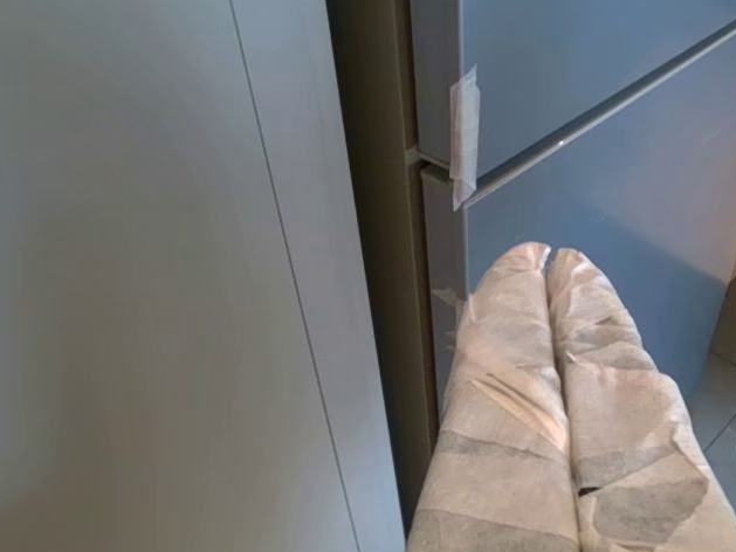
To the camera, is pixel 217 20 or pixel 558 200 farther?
pixel 558 200

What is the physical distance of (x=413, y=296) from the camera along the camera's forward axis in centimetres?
63.4

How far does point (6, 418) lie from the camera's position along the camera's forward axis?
1.508 feet

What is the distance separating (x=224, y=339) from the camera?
551 millimetres

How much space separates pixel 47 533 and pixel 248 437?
0.516 feet

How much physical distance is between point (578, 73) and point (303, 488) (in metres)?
0.432

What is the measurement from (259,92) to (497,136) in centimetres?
16.5

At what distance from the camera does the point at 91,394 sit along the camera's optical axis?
493 mm

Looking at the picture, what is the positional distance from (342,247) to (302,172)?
0.076 metres

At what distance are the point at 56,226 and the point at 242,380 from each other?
202 millimetres

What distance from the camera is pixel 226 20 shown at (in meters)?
0.433

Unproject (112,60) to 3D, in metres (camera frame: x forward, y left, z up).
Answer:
(0.407, 0.125, 0.107)

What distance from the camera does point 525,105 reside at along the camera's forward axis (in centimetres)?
52.9

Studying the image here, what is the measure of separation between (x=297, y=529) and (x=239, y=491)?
0.109m

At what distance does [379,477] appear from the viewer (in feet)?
2.551

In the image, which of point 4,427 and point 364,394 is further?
point 364,394

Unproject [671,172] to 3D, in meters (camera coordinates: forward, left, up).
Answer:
(0.742, -0.307, 0.106)

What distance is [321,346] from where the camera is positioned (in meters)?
0.614

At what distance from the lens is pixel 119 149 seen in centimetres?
43.0

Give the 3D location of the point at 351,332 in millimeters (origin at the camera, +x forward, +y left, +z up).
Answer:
(626, 12, -47)

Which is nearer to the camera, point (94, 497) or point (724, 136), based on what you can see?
point (94, 497)
